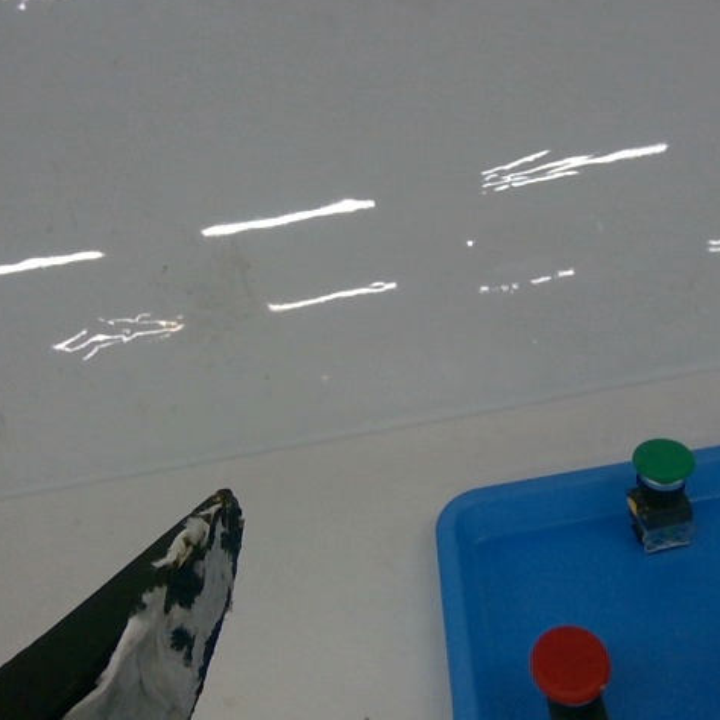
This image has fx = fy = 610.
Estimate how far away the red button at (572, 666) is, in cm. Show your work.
True span ≈ 3.7 cm
Edges: (530, 666), (609, 666)
Apparent span = 609 - 530 = 79 px
Depth = focal length * true span / apparent span = 610 * 3.7 / 79 = 28.6 cm
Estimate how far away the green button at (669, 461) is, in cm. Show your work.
True span ≈ 3.7 cm
Edges: (634, 461), (694, 461)
Apparent span = 694 - 634 = 60 px
Depth = focal length * true span / apparent span = 610 * 3.7 / 60 = 37.6 cm
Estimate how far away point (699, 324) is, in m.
0.592
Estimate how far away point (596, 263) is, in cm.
57.6
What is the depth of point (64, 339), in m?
0.578
